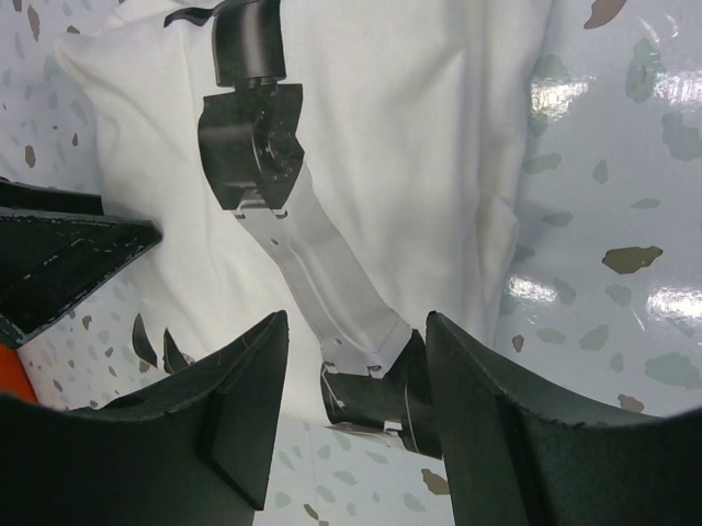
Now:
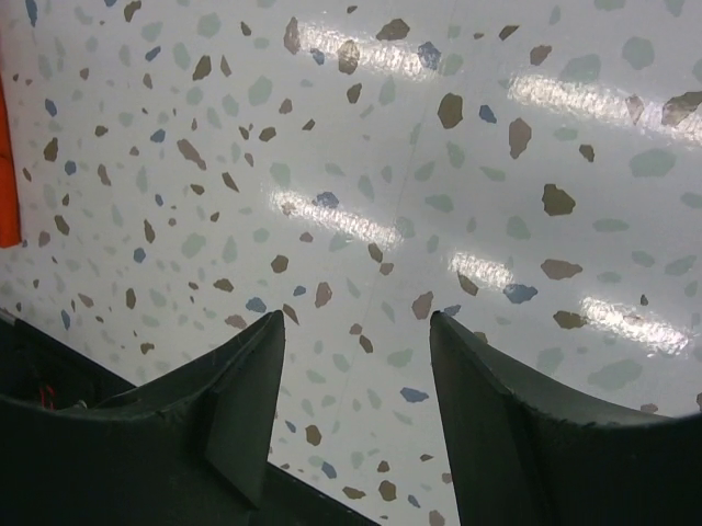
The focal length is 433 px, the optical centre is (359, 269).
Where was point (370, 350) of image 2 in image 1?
out of view
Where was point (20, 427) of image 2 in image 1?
on the gripper
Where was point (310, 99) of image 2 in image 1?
hidden
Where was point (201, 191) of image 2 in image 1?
hidden
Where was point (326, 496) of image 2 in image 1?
out of view
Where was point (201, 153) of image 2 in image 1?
hidden
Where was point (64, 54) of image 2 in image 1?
[55, 349]
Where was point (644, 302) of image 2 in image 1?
out of view
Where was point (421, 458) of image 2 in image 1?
out of view
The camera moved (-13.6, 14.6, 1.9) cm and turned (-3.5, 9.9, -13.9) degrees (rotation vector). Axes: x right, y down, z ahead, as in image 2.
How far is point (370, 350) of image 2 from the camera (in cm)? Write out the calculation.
Same point in image 1: out of view, so can't triangulate
Depth: about 30.3 cm
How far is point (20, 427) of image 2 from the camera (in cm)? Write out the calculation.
Same point in image 1: it moves with the camera, so can't triangulate
Depth: about 3.9 cm
